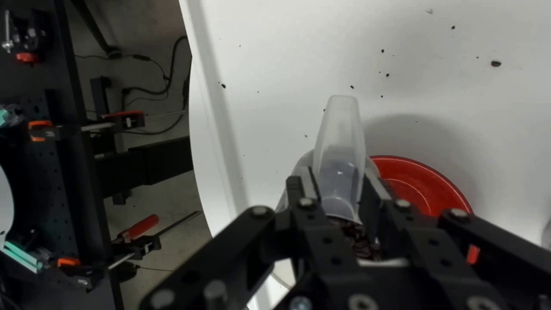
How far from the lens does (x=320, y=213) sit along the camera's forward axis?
0.122 metres

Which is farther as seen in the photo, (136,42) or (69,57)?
(136,42)

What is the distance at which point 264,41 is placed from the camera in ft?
1.306

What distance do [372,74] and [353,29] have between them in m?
0.054

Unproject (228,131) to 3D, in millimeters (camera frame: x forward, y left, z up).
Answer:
(439, 65, 34)

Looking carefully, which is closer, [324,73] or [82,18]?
[324,73]

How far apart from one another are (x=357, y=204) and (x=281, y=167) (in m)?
0.255

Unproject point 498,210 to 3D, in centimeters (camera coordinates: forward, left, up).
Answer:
(32.8, -23.2, -5.8)

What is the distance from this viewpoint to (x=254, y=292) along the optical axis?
11.4cm

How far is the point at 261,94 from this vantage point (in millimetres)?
414

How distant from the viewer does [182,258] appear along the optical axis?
1573mm

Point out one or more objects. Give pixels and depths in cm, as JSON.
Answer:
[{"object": "bowl", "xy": [423, 185], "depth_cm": 33.1}]

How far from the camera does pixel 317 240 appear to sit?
0.099m

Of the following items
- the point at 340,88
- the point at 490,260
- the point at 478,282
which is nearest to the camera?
the point at 478,282

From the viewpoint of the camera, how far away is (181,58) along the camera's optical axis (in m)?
1.329

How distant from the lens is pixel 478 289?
7.8cm

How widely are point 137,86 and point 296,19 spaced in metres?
1.270

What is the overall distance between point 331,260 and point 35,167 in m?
0.523
